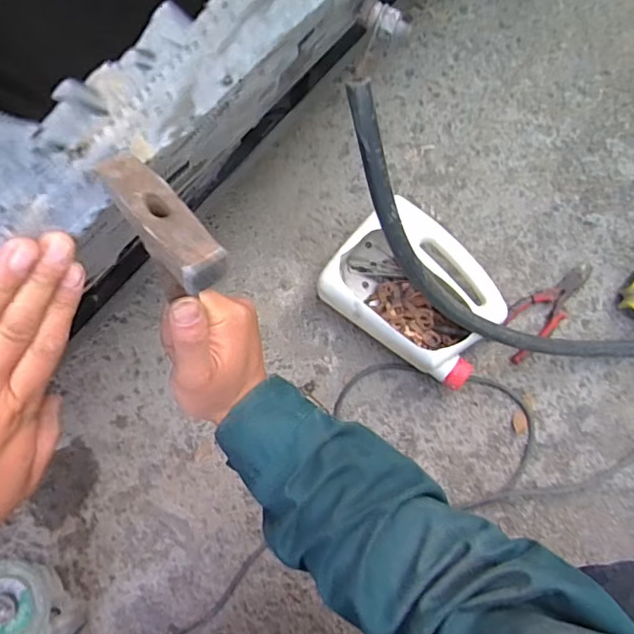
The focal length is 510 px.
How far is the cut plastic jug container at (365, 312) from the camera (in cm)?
69.1
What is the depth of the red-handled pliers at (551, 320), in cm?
72.1
